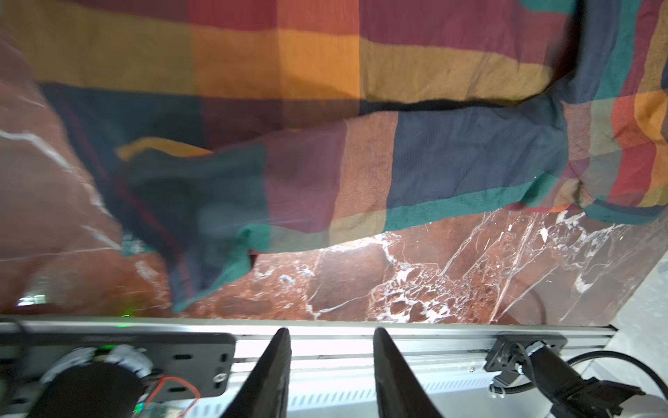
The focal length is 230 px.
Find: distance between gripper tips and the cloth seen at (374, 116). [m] ~0.132 m
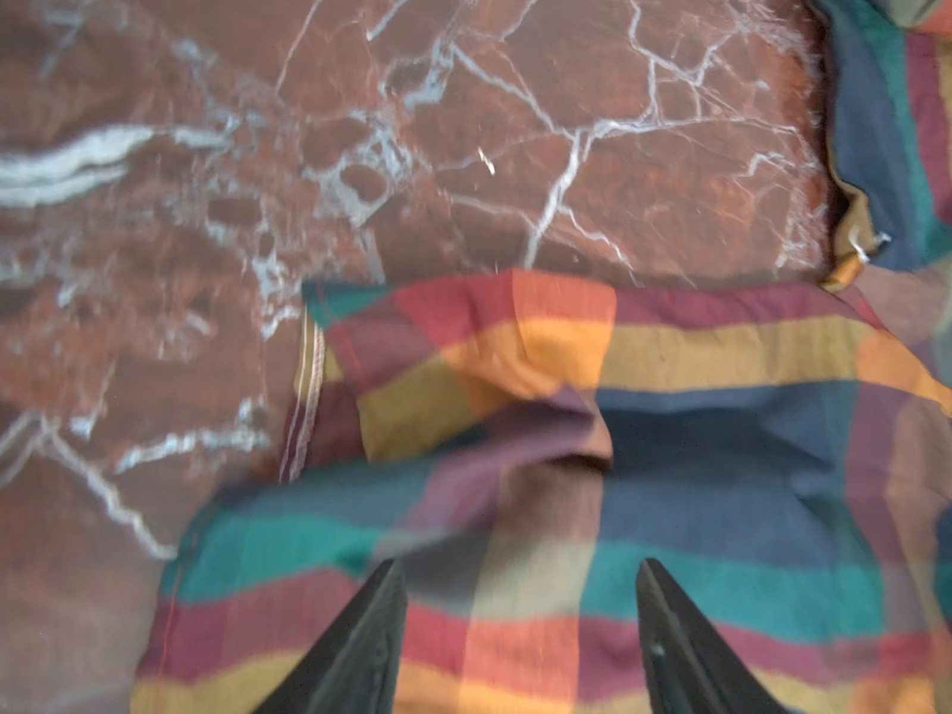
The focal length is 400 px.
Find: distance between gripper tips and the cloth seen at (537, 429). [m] ~0.083 m
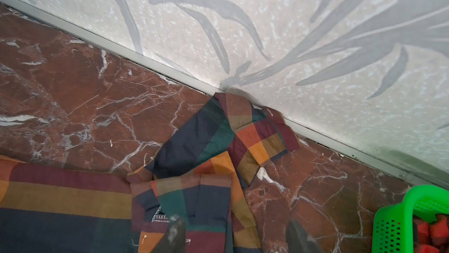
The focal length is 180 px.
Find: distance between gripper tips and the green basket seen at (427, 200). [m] ~0.397 m
